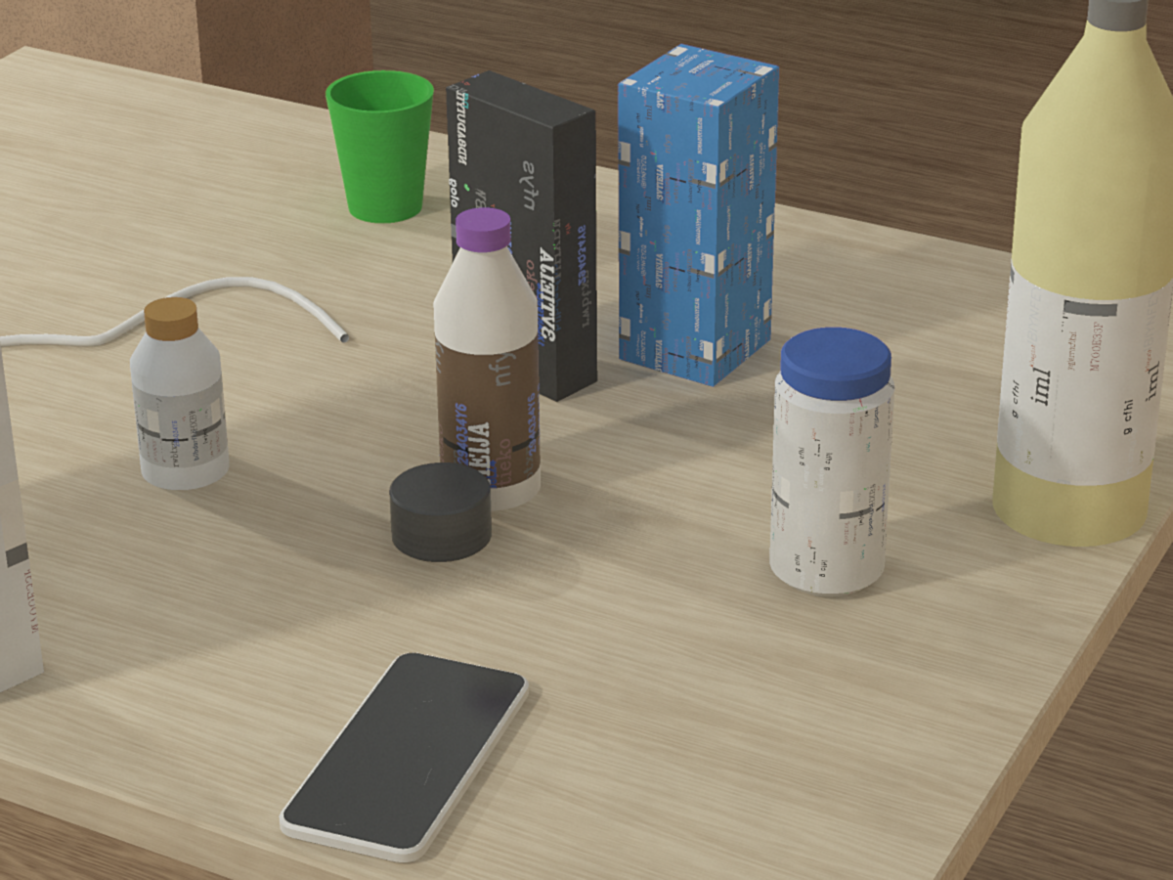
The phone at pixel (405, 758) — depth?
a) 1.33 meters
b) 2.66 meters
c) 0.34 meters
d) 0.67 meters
a) 1.33 meters
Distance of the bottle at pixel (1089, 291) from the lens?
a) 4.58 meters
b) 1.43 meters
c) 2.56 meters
b) 1.43 meters
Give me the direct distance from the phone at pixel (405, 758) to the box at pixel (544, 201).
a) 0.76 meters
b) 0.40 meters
b) 0.40 meters
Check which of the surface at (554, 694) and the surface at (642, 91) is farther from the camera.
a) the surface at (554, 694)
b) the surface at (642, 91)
b) the surface at (642, 91)
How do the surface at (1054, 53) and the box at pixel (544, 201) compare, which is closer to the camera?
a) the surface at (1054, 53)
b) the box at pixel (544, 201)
b) the box at pixel (544, 201)
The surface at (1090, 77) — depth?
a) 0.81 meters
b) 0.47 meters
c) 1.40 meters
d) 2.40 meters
c) 1.40 meters
